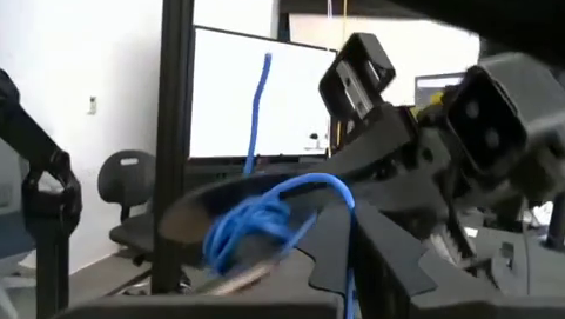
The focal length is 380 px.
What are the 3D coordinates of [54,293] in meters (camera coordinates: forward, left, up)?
(0.703, 0.398, -0.235)

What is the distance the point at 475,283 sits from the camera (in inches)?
2.31

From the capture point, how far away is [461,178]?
20.1 centimetres

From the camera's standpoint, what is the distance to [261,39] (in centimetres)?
279.7

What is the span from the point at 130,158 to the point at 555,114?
218.4 cm

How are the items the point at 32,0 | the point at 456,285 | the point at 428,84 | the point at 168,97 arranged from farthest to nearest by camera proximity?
the point at 32,0
the point at 428,84
the point at 168,97
the point at 456,285

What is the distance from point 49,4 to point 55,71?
39.6 centimetres

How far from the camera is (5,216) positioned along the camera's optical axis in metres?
2.358

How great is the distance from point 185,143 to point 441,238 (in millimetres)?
452

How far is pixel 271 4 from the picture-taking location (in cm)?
325.6

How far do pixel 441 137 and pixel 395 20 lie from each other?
316.2 centimetres

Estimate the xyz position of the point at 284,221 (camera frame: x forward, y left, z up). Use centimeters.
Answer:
(16.1, -0.1, -2.6)

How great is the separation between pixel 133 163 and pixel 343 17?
2.085 meters

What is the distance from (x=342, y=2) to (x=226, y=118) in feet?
4.687

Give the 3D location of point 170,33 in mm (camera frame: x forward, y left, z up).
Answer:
(549, 157, 179)

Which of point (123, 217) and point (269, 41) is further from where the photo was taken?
point (269, 41)

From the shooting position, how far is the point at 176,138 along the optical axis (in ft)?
1.885

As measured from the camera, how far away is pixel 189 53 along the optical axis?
1.860 ft

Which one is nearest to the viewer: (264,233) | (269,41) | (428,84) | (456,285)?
(456,285)

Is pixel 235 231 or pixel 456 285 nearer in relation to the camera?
pixel 456 285

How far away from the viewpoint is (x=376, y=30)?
3093mm

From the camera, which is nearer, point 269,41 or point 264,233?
point 264,233

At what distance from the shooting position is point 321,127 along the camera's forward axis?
3.179 meters
